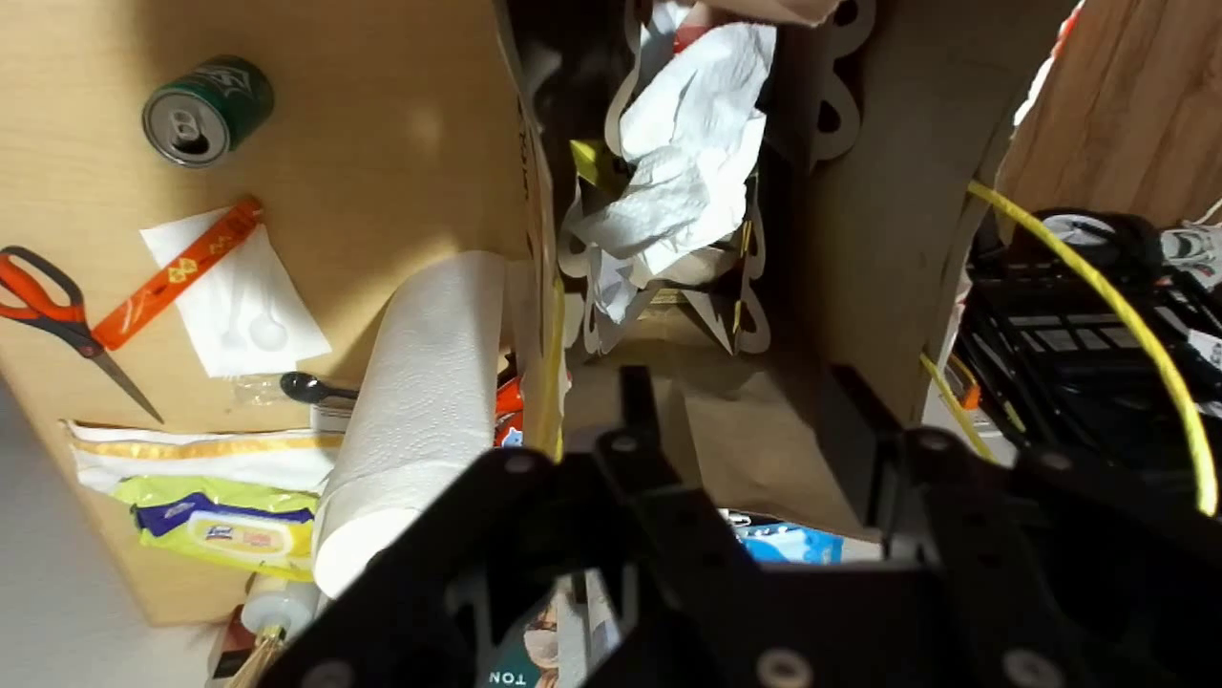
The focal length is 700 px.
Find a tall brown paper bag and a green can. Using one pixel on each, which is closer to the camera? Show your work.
Tall brown paper bag: pixel (882, 210), depth ~ 33.9 cm
Green can: pixel (205, 114), depth ~ 46.7 cm
Compare the depths: 33.9 < 46.7
Closer: tall brown paper bag
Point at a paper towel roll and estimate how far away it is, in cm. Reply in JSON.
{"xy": [425, 364], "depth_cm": 51.1}
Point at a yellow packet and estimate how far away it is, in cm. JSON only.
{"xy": [223, 536], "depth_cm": 75.9}
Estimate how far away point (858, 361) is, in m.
0.37
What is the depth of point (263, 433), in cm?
73.3
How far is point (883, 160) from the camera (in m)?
0.34
